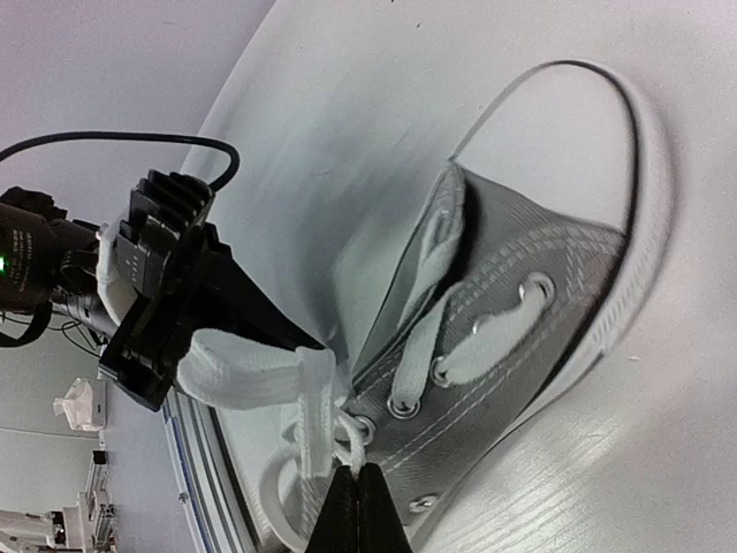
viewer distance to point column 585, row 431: 12 centimetres
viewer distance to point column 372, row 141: 23 centimetres
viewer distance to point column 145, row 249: 12 centimetres
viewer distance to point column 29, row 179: 45 centimetres
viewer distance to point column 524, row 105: 16 centimetres
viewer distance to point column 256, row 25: 47 centimetres
